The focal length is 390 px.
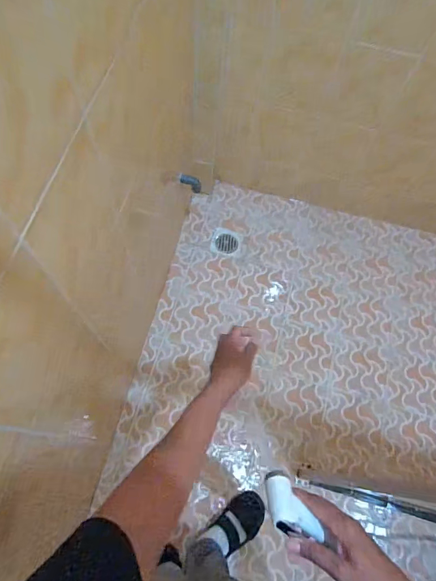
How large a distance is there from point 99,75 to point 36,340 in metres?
0.375

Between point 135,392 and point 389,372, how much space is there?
86.4cm

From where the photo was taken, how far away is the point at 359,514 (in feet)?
3.757

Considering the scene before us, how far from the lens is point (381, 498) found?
1168 mm

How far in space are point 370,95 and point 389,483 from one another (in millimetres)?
1170

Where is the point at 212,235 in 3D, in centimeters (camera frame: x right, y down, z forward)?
(-2.1, -21.3, 149.0)

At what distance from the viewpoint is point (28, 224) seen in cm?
44.3

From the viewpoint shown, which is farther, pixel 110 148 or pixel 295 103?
pixel 295 103

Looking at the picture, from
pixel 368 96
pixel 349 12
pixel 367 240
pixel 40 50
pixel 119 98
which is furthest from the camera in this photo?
pixel 367 240

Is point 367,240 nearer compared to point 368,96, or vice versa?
point 368,96

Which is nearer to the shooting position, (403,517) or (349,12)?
(349,12)

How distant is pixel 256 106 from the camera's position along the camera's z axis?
122.6 centimetres

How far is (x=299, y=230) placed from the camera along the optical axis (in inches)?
59.82

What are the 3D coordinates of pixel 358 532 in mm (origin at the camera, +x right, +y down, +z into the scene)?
(151, 260, 416)

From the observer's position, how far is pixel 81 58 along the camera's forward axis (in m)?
0.470

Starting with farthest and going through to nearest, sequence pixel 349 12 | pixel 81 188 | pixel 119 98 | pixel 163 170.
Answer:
pixel 163 170 > pixel 349 12 > pixel 119 98 > pixel 81 188

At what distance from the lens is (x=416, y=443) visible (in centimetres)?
125.0

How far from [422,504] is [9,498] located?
1167 millimetres

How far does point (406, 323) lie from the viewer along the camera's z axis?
1.407 m

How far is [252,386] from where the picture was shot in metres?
1.288

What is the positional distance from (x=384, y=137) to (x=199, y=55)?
0.631m

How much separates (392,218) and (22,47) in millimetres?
1484

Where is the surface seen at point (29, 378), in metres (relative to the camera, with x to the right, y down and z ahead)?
(-0.270, 0.126, 0.554)
